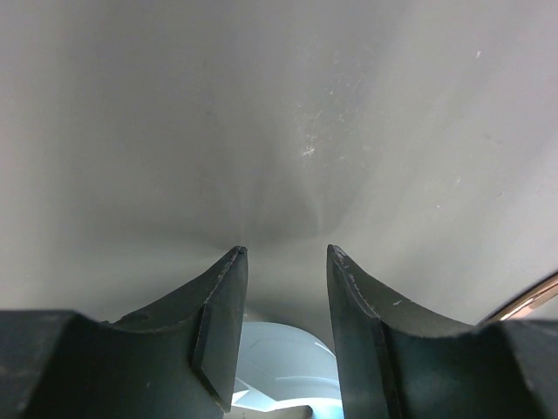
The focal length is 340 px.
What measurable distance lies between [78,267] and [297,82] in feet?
0.378

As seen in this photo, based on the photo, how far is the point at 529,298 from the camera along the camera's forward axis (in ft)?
0.736

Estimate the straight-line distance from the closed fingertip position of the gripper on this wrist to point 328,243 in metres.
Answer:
0.025

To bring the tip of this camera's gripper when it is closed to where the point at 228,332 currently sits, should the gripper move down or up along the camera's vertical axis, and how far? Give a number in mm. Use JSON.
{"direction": "down", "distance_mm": 19}

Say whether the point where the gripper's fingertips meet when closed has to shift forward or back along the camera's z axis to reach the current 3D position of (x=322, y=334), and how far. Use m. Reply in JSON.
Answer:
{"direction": "forward", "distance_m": 0.053}

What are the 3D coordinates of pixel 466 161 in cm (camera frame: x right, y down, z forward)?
(8.3, -2.2, 15.3)

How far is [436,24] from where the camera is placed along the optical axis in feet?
0.385

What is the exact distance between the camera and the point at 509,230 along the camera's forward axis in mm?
187

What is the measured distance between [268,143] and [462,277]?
148 millimetres

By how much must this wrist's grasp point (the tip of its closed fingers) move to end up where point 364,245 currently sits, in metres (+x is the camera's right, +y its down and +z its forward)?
(0.039, -0.002, 0.019)

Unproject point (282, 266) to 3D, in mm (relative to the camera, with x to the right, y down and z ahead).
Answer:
(0, 27, 165)

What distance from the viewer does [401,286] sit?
19.4 centimetres

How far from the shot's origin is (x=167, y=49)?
0.104 m

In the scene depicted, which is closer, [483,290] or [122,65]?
[122,65]

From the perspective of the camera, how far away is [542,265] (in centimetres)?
21.3

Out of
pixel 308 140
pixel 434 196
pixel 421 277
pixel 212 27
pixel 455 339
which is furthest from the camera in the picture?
pixel 421 277

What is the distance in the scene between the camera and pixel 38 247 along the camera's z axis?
0.431 ft

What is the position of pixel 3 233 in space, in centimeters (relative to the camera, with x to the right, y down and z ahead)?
(-10.4, 0.9, 12.5)

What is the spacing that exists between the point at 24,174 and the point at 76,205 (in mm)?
19

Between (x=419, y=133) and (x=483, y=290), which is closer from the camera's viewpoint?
(x=419, y=133)

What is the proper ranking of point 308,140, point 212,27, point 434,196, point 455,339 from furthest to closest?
point 434,196
point 308,140
point 212,27
point 455,339

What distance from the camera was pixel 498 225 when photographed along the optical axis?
0.183 metres

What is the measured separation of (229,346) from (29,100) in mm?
99

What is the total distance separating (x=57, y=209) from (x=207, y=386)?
8.9 cm

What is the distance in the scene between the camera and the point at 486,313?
230mm

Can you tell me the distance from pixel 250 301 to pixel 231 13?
5.03 inches
